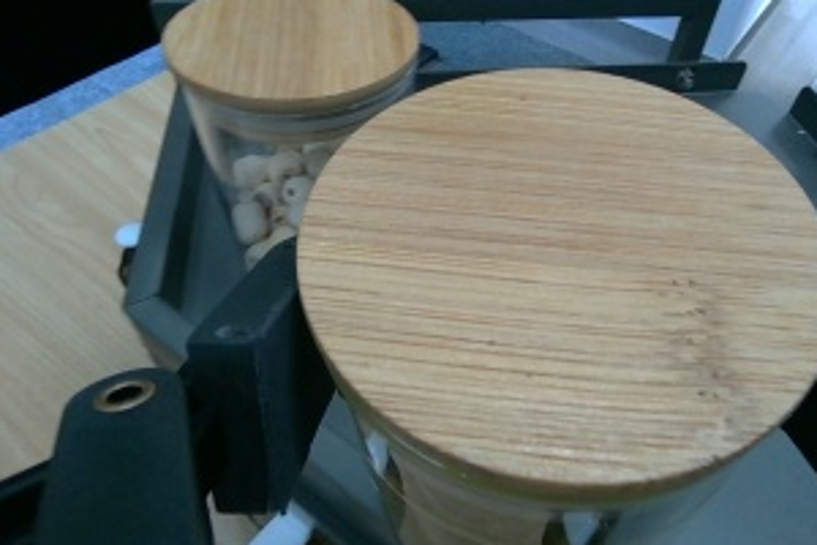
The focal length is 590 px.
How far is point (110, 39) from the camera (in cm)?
112.0
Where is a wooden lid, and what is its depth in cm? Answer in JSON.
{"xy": [570, 265], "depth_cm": 6.1}
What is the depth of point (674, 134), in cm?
7.5
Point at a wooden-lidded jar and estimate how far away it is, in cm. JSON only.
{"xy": [290, 50], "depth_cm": 15.3}
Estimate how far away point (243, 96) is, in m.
0.138
